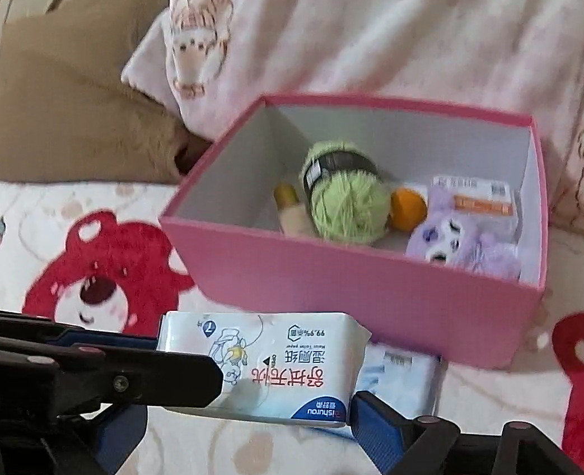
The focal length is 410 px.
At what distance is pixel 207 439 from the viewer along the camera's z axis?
28.7 centimetres

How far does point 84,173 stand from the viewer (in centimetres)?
59.8

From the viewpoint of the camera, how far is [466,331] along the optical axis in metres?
0.276

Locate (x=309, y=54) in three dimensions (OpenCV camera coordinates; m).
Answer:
(0.024, -0.207, 0.443)

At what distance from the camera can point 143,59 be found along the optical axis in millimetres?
503

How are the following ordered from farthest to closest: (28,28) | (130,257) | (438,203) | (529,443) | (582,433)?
(28,28)
(130,257)
(438,203)
(582,433)
(529,443)

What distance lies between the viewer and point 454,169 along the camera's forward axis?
0.431 m

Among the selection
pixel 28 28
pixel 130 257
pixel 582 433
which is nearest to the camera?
pixel 582 433

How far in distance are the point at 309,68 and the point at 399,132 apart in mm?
121

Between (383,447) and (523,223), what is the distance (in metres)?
0.347

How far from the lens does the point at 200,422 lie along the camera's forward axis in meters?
0.298

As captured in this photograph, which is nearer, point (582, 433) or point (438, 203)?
point (582, 433)

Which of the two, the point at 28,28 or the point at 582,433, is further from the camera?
the point at 28,28

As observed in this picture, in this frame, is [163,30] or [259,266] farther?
[163,30]

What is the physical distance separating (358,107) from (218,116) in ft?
0.551

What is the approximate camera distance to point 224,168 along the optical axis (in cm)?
38.9

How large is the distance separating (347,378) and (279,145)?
0.406 meters

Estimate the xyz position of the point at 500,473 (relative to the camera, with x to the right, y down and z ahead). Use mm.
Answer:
(41, 42, 64)

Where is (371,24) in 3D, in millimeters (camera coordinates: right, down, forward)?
(90, -234, 413)

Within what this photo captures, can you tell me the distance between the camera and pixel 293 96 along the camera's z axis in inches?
17.71

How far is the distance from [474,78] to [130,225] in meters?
0.438

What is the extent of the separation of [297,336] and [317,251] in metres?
0.152

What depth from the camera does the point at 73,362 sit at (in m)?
0.084
